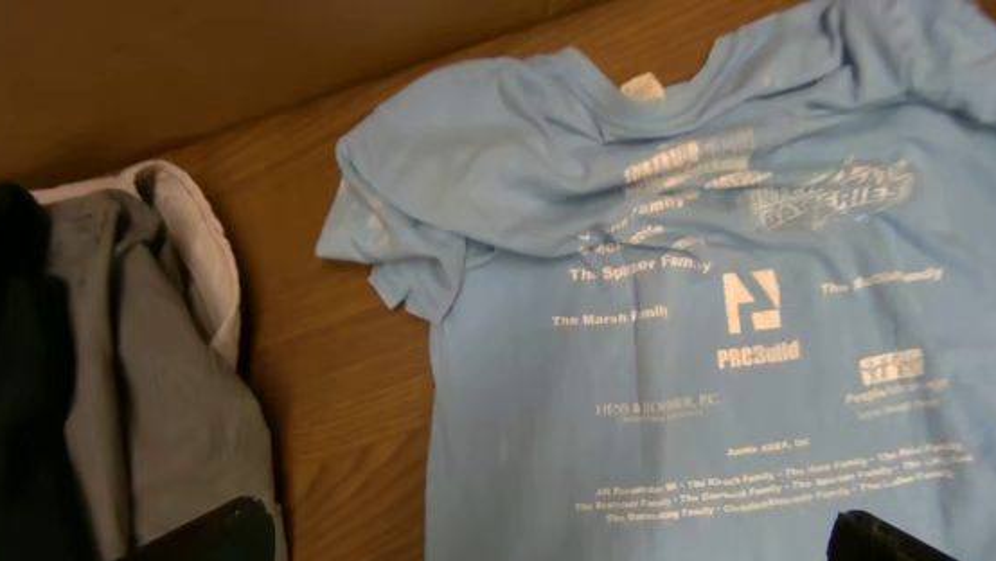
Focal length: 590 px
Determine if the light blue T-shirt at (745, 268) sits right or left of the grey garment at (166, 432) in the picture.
Right.

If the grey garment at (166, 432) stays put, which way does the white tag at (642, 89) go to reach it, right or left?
Left.

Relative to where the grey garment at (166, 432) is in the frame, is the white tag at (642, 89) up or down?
Up.

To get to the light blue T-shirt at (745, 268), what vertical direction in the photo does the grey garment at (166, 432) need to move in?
Up.

